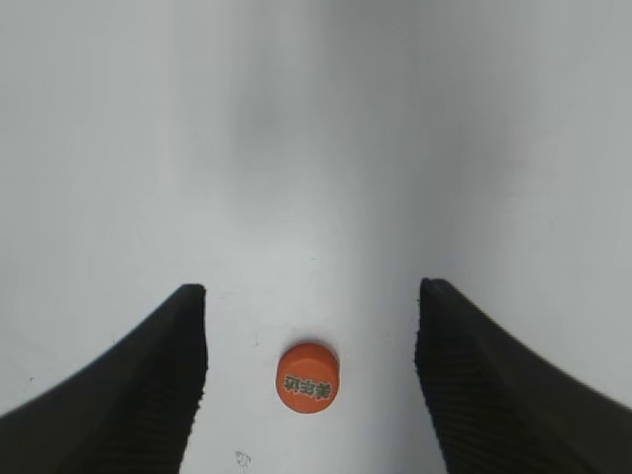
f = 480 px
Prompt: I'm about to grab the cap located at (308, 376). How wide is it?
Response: 28 mm

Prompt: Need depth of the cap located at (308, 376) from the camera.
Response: 216 mm

